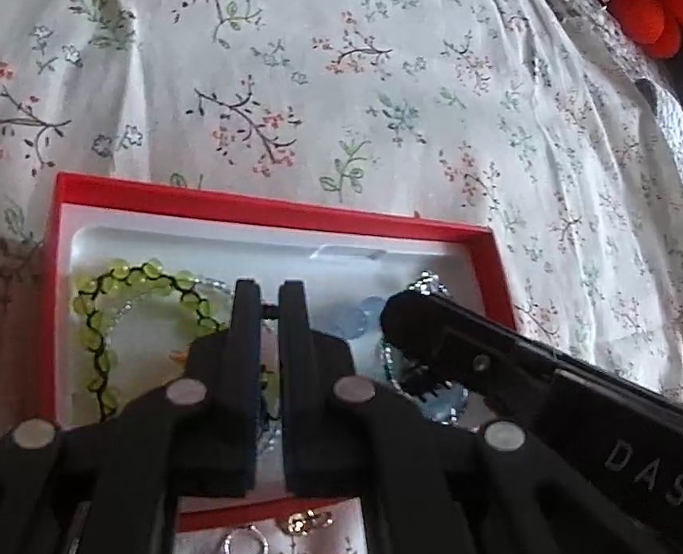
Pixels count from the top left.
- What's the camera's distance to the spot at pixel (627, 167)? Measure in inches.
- 18.5 in
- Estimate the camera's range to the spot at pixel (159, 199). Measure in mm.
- 127 mm
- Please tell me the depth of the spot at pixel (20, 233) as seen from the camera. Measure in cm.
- 14.0 cm
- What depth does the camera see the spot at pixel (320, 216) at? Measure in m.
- 0.160 m
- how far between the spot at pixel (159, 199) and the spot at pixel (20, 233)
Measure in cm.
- 6.0 cm
